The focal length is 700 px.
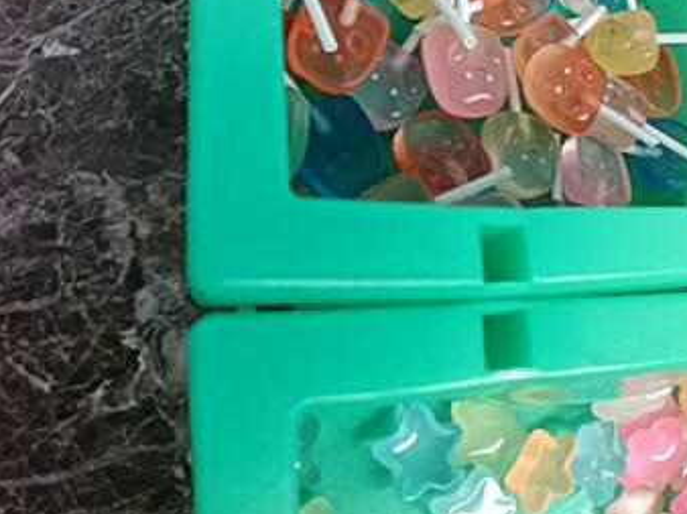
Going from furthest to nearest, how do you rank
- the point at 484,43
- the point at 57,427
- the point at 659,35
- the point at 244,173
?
the point at 659,35
the point at 484,43
the point at 57,427
the point at 244,173

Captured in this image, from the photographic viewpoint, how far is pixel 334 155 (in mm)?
148

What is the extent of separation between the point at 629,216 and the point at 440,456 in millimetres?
78

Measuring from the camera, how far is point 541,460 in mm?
156

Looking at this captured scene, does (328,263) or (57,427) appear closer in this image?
(328,263)

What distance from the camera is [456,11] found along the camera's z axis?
15.9 cm

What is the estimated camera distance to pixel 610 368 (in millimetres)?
83

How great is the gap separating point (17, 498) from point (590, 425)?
0.431ft

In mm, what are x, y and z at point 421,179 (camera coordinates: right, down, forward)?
(17, -17, 152)

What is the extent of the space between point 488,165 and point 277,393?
10.4 centimetres

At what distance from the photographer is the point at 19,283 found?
0.442ft

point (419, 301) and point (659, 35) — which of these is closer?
point (419, 301)

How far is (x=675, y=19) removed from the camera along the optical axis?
188 millimetres

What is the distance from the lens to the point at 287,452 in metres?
0.07

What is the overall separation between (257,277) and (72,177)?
0.09 meters

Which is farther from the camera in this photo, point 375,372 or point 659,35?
point 659,35

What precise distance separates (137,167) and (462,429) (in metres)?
0.09

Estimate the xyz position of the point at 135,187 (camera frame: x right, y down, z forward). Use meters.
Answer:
(-0.045, -0.015, 0.147)

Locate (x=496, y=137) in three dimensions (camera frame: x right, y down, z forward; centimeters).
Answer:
(3.7, -2.8, 16.1)

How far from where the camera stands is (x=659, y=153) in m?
0.18

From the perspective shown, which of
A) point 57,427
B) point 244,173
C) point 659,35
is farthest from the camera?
point 659,35

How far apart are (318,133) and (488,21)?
0.184 feet

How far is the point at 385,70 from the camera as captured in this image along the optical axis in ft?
0.51
